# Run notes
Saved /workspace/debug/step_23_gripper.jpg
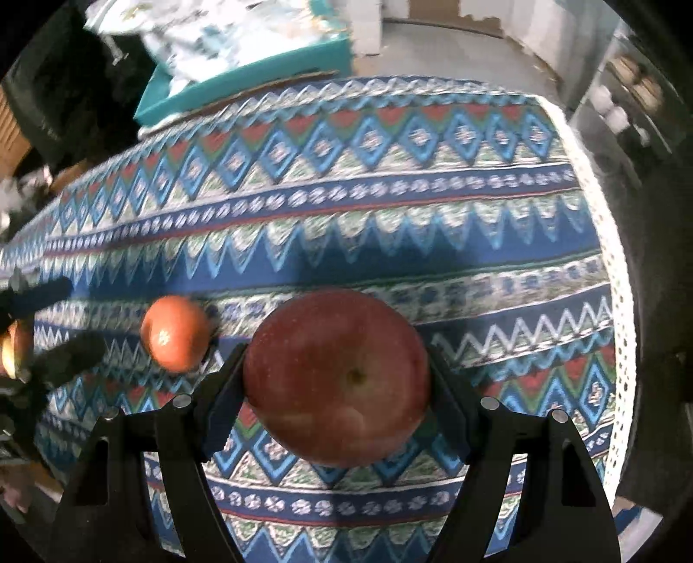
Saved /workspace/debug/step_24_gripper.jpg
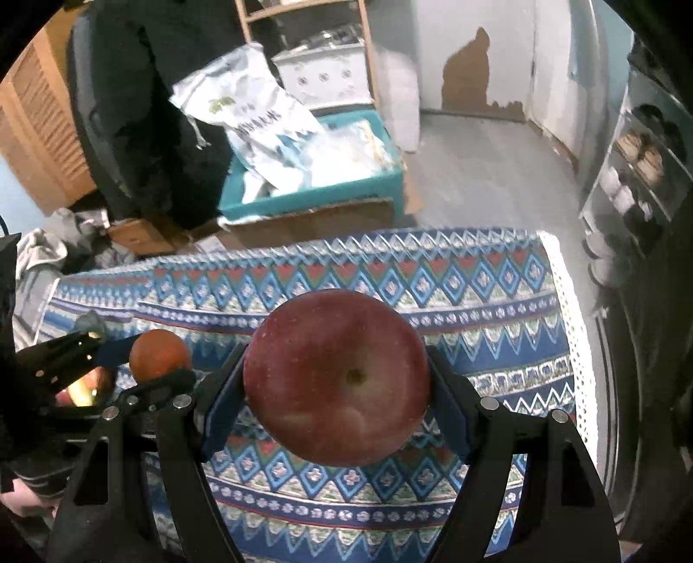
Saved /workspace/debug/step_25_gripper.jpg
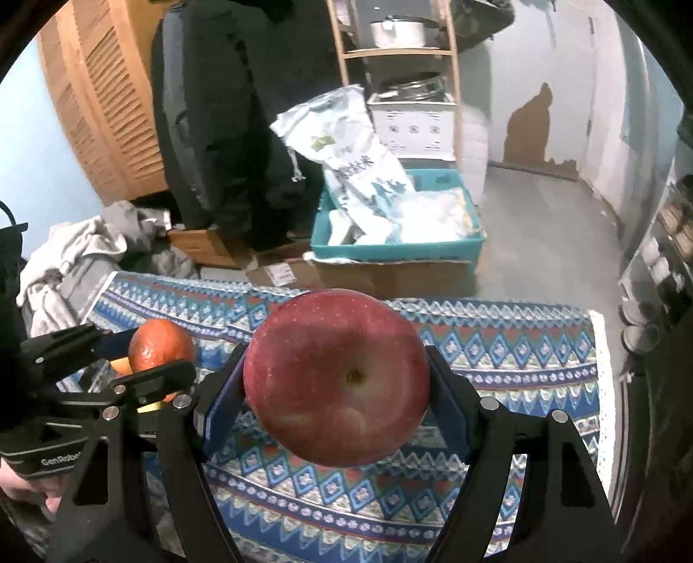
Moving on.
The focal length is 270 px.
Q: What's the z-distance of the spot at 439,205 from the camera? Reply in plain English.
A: The spot at 439,205 sits about 48.3 cm away.
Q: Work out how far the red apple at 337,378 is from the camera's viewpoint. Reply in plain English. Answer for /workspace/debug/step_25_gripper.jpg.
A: It's about 8.3 cm away.
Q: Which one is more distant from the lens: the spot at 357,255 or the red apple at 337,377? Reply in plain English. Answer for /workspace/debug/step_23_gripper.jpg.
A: The spot at 357,255 sits farther back.
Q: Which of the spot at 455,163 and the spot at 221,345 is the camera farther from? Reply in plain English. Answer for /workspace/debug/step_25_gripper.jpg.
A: The more distant is the spot at 455,163.
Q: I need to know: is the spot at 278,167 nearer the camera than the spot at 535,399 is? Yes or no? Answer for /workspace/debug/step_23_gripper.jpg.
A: No.
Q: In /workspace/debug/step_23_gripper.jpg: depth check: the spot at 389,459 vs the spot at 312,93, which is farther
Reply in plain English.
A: The spot at 312,93 is further.
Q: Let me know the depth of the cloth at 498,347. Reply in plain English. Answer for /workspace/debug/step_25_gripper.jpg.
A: It's about 30.6 cm away.
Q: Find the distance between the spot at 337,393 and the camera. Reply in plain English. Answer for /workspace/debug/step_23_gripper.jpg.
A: Its depth is about 7.9 cm.
